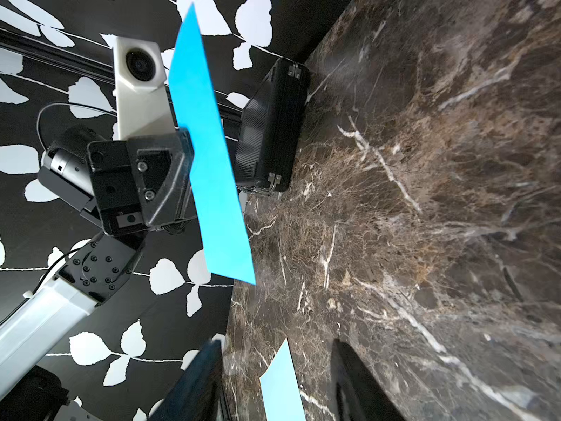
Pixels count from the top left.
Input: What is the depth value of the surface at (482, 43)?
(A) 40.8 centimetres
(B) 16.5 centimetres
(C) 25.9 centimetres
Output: (B) 16.5 centimetres
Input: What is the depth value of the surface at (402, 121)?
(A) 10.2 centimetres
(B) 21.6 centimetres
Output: (B) 21.6 centimetres
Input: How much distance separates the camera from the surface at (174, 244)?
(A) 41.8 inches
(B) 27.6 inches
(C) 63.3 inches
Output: (B) 27.6 inches
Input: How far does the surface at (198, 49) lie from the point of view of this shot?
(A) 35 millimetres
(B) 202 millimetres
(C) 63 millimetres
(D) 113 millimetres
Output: (D) 113 millimetres
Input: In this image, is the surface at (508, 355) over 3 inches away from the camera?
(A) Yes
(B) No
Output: (A) Yes
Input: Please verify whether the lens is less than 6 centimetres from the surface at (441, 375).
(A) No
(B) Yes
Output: (A) No
